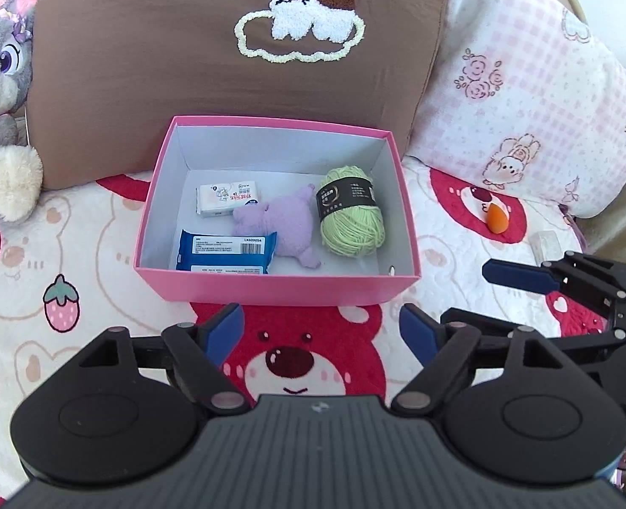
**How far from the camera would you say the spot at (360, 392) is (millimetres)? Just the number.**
346

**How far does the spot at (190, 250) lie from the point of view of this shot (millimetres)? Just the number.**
364

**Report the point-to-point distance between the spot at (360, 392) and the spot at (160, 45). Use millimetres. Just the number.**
485

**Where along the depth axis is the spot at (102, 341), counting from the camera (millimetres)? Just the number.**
77

